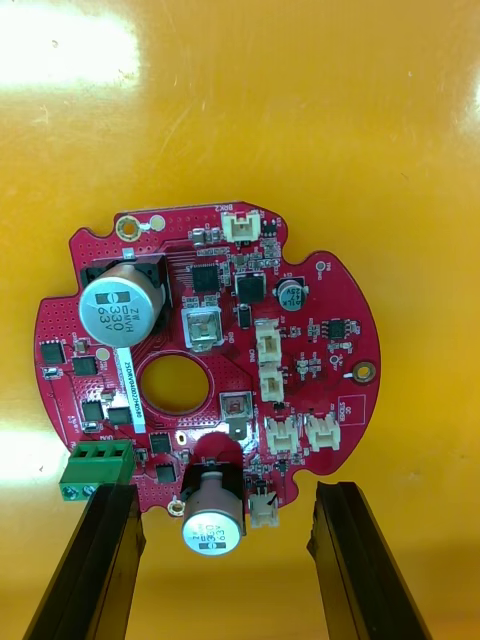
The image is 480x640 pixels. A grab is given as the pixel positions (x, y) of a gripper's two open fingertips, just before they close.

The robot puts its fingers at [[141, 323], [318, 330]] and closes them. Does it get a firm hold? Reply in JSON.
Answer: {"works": false, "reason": "too_narrow"}

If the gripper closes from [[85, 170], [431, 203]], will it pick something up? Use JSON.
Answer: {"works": false, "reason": "slips"}

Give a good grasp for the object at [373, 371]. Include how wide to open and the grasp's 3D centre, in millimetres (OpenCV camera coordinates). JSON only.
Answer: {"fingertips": [[53, 329], [392, 324]], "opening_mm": 89, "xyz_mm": [1, 4, 102]}

